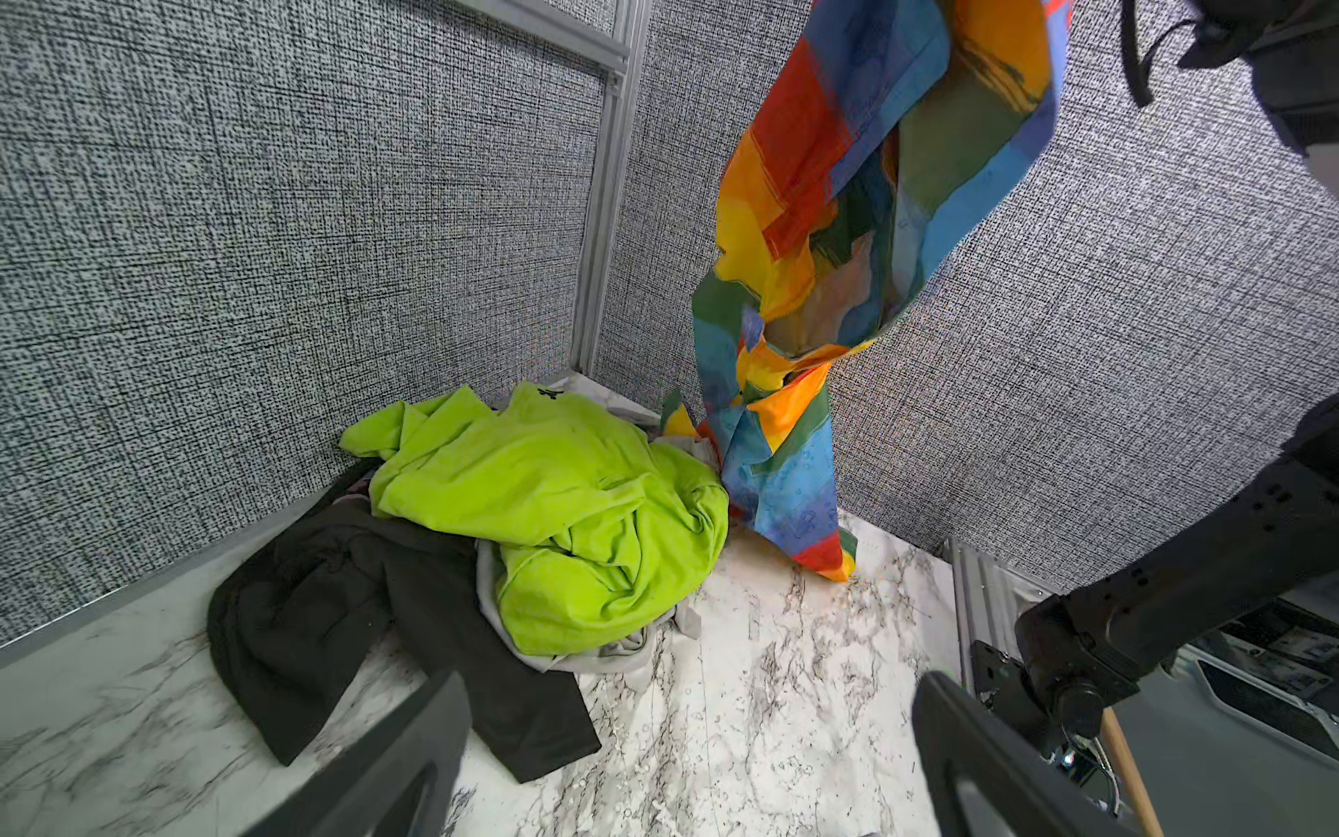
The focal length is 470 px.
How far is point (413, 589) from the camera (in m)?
0.374
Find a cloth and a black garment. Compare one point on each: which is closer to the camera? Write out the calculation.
Cloth: at (602, 510), depth: about 44.3 cm
Black garment: at (351, 570), depth: about 36.3 cm
Depths: 36.3 < 44.3
Answer: black garment
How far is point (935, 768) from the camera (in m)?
0.083
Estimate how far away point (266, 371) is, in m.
0.461
